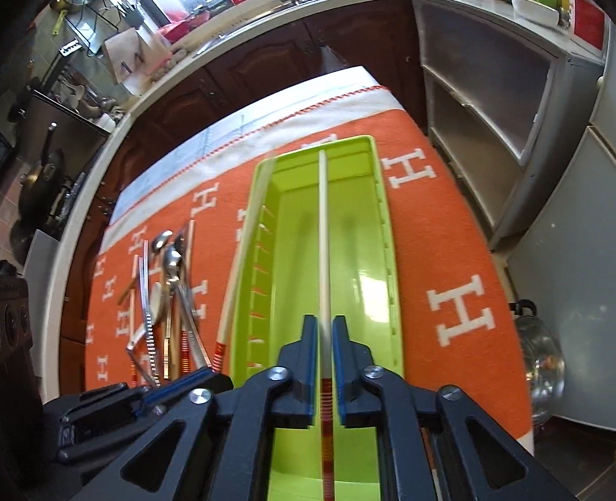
### The surface at (345, 57) or the surface at (439, 181), which one's closer?
surface at (439, 181)

### Roughly how far is the surface at (185, 156) from the surface at (419, 65) in the actual scene (cm)? Just the number.
90.0

### what is distance of the surface at (419, 65) to the camera
(Unit: cm) Just the number.
71.3

### From the surface at (439, 181), how far is the surface at (269, 228) (cm)? Just the number.
17.2

